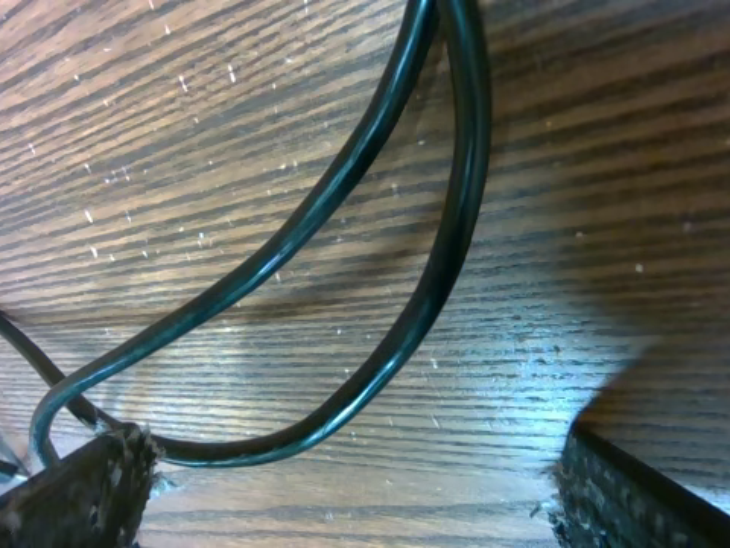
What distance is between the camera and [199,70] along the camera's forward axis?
97mm

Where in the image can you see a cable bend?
(384, 349)

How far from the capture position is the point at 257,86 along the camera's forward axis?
93mm

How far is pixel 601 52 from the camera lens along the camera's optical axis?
6.8 centimetres

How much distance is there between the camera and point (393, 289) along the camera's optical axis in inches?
3.92

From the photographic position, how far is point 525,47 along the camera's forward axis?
0.072 metres

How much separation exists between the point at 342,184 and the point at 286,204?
1.7 cm

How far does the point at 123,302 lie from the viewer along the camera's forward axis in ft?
0.461

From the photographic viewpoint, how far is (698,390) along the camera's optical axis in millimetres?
82

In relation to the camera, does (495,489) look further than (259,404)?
No

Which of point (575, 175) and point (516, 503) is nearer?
point (575, 175)

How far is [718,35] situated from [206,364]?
0.128 meters

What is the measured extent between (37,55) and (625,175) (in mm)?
129

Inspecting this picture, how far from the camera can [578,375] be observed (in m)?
0.090

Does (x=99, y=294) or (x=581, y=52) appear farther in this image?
(x=99, y=294)

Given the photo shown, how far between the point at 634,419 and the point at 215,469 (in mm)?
123

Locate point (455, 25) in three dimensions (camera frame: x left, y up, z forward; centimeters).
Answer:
(-1.3, 3.7, 7.2)

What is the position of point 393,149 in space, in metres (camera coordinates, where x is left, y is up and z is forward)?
(-0.005, 0.022, 0.087)
